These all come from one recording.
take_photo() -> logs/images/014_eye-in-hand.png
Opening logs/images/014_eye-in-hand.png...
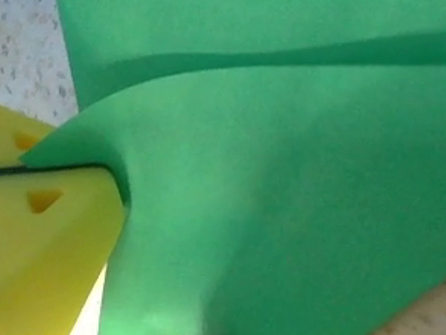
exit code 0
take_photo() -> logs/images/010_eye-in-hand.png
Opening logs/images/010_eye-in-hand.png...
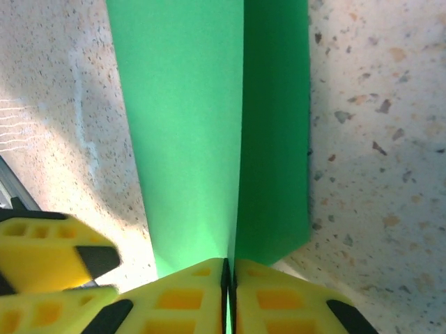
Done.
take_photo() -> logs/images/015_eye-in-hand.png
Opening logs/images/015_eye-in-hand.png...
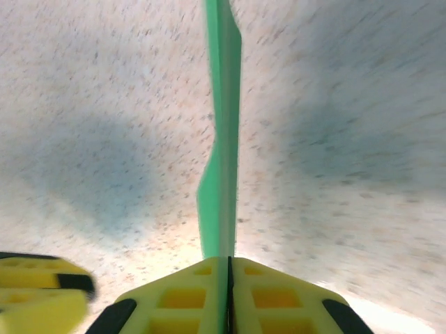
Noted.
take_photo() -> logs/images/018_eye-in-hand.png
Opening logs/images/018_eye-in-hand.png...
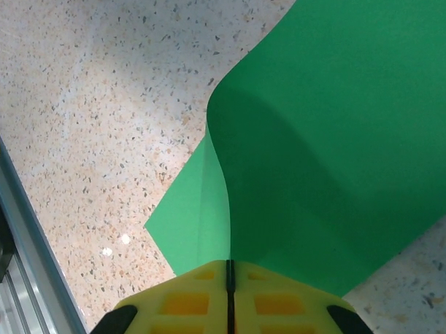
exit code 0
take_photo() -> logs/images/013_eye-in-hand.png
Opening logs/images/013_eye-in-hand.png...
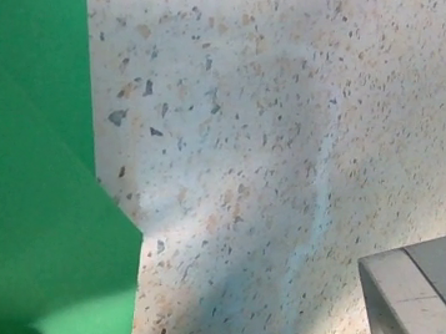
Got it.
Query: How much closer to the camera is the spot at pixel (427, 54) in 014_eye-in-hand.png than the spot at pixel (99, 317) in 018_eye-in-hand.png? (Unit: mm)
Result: 130 mm
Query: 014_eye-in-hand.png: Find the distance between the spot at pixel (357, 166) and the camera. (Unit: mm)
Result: about 69 mm
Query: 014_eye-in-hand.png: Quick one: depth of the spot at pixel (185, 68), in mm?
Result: about 88 mm
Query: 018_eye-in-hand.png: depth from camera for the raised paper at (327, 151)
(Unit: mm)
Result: about 108 mm
